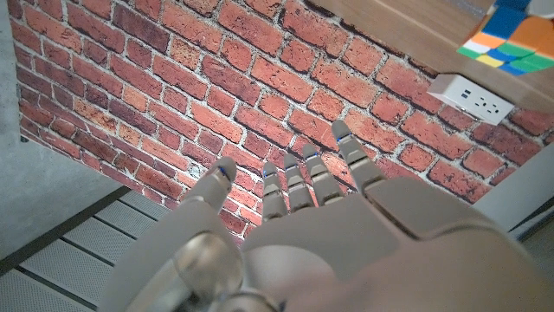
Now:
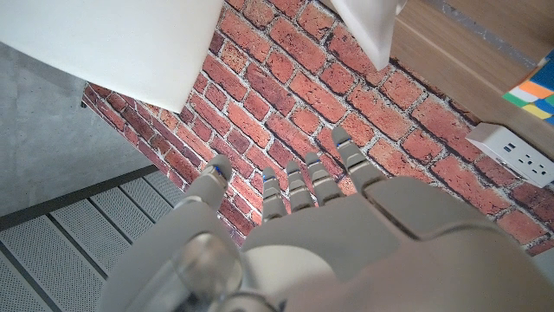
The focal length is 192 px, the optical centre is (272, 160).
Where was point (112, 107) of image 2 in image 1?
[60, 134]
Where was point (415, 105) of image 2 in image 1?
[377, 69]
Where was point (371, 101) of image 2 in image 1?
[336, 73]
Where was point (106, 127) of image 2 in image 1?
[60, 158]
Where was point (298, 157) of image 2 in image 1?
[275, 144]
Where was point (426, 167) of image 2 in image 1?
[396, 128]
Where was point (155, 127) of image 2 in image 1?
[116, 146]
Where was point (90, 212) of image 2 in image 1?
[67, 252]
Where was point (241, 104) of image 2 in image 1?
[204, 102]
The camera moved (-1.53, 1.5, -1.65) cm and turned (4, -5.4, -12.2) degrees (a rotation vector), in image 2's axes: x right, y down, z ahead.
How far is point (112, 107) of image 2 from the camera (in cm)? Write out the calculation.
Same point in image 1: (60, 134)
Lens distortion: small
Corrected for the turn = (60, 134) rotated by (-4, 5.4, 12.2) degrees = (106, 111)
Parallax in x = 106 - 112 = -6 px, too small to triangulate
Depth by eye ≈ 87.3 cm
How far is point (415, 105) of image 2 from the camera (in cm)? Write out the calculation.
Same point in image 1: (377, 69)
Lens distortion: small, but non-square pixels can throw off triangulation
Depth by eye ≈ 49.5 cm
